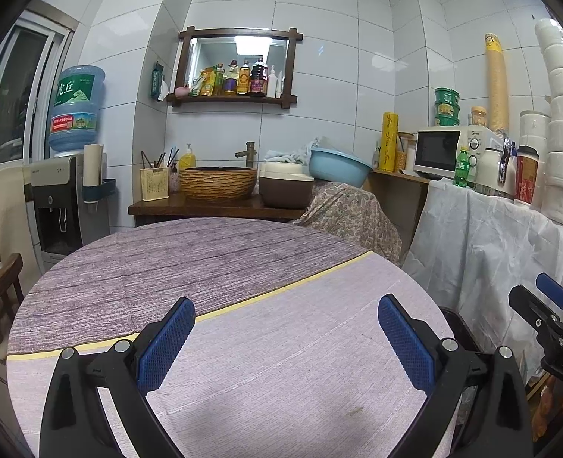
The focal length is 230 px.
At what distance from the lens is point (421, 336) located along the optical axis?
7.0 cm

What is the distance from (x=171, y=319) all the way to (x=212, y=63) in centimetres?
152.8

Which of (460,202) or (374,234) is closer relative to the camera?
(460,202)

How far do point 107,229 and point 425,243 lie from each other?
1442 millimetres

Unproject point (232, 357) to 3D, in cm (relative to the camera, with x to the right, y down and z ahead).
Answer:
(-5.6, 14.5, 22.8)

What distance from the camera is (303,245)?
22.62 inches

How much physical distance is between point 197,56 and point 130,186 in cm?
92.3

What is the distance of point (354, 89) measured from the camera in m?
1.278

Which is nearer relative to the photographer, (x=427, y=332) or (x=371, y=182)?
(x=427, y=332)

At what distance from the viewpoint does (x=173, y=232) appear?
1.887 feet

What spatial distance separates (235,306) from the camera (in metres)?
0.323

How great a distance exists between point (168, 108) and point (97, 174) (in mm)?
704

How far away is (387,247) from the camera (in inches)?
43.00

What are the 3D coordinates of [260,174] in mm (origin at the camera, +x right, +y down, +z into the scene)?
(-86, -227, 943)

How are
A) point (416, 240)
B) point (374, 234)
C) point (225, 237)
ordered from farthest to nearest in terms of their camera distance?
point (374, 234)
point (416, 240)
point (225, 237)

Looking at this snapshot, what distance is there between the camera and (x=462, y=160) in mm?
649

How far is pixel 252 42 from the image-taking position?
109.7cm

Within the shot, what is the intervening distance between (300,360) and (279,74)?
1.461m

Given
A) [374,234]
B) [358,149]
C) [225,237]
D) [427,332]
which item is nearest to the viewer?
[427,332]

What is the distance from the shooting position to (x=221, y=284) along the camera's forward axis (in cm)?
37.4

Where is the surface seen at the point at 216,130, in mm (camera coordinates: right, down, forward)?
(-390, -591, 1256)

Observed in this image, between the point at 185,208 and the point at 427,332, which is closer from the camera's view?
the point at 427,332

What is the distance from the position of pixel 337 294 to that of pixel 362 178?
86.5 centimetres
